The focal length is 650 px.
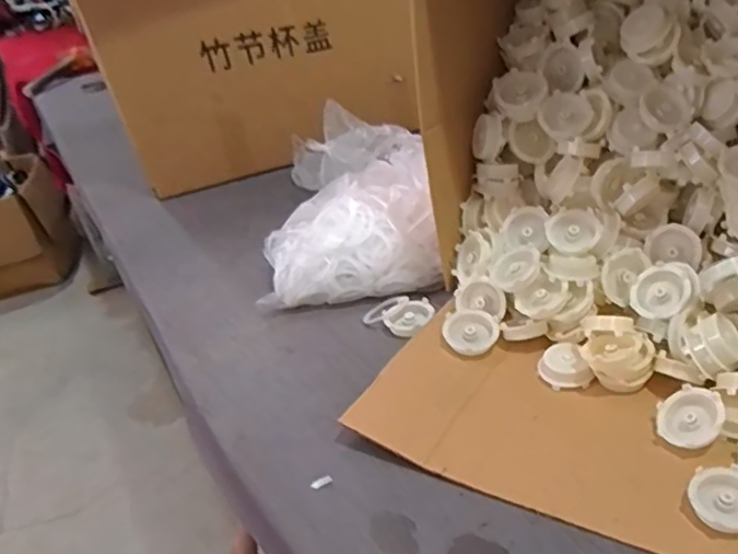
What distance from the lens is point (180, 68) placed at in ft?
3.861

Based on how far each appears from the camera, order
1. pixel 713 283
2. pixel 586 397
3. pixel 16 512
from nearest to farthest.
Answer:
pixel 713 283 → pixel 586 397 → pixel 16 512

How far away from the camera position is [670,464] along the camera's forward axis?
1.673 feet

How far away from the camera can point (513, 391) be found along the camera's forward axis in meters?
0.631

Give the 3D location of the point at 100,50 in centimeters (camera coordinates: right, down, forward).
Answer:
(-41.8, -35.5, 115.3)

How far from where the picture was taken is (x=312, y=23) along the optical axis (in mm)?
1198

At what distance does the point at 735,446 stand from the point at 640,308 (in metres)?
0.166

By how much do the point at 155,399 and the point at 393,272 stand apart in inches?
52.77

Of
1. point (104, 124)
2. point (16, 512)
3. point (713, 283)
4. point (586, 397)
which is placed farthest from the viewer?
point (104, 124)

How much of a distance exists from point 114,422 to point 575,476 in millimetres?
1594

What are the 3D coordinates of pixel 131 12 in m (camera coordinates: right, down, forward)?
(-0.359, -0.407, 1.123)

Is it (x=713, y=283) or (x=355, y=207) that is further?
(x=355, y=207)

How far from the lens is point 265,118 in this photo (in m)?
1.247

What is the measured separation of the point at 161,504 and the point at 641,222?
1336 mm

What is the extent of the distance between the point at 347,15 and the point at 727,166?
2.566ft

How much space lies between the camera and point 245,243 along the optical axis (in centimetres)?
106.9

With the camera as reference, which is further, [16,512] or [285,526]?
[16,512]

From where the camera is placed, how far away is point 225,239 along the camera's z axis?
3.599 ft

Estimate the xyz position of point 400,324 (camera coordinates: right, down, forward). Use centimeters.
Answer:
(4.0, 5.7, 75.8)

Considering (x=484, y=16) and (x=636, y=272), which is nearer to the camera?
(x=636, y=272)

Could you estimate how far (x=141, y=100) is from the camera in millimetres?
1205

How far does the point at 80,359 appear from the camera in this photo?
233.0cm

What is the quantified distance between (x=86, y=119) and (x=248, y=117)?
114.4 centimetres
